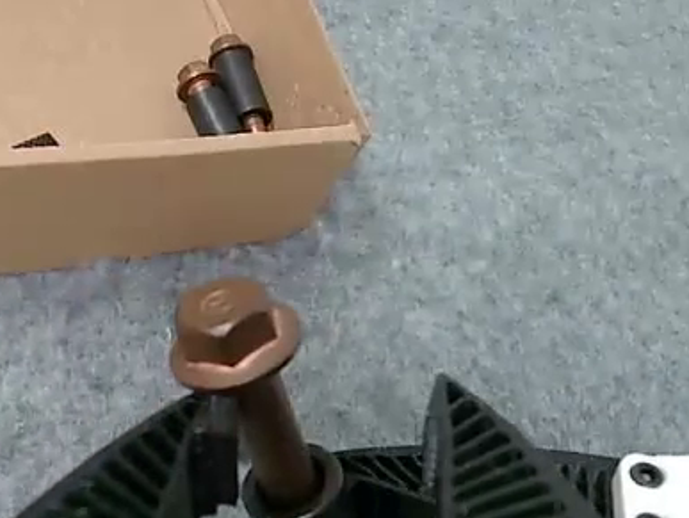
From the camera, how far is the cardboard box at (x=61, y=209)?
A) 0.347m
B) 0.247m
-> B
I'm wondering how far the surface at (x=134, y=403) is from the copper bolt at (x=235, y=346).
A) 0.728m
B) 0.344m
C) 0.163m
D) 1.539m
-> C
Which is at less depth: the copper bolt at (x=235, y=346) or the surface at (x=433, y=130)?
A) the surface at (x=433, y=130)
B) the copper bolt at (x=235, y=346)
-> B
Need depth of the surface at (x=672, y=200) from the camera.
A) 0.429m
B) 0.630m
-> A
